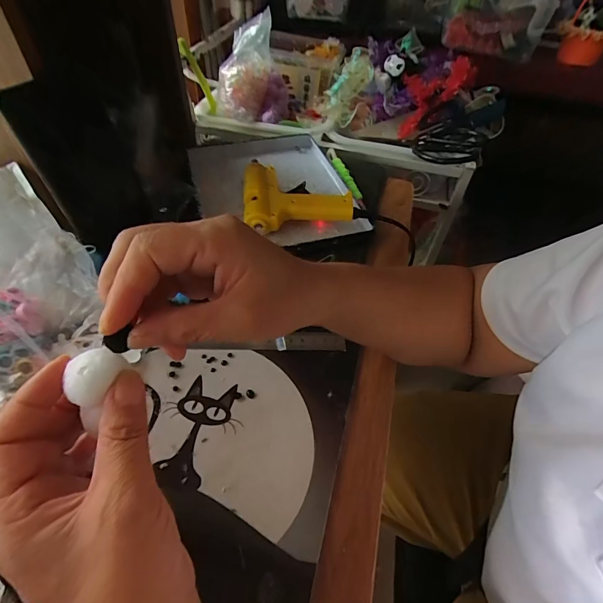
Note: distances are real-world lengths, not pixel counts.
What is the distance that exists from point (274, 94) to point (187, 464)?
0.60 metres

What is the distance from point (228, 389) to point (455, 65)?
62.7 cm

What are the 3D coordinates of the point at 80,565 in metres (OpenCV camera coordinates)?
(-0.087, 0.104, 0.144)

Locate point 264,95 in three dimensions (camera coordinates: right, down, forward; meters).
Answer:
(-0.063, -0.350, 0.620)

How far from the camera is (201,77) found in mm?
621

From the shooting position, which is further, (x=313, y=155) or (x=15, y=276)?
(x=313, y=155)

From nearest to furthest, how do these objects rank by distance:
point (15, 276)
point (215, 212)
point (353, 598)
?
1. point (353, 598)
2. point (15, 276)
3. point (215, 212)

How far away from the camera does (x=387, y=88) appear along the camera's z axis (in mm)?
639

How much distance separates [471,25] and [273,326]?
0.80m

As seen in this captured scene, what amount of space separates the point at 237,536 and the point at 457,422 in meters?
0.33

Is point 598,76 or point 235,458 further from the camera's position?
point 598,76

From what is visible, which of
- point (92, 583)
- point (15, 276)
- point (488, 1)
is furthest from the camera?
point (488, 1)

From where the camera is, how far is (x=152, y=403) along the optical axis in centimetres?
28.3

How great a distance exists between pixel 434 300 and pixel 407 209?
0.23 m

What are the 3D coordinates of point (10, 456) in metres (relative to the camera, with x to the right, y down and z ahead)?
(-0.127, 0.067, 0.159)

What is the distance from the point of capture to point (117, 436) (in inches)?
6.45

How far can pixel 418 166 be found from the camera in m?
0.57

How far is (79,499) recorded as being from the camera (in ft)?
0.52

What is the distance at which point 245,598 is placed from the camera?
0.683 ft

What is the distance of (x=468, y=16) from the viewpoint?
681mm

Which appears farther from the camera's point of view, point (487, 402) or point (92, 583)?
point (487, 402)

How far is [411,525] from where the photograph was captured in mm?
474
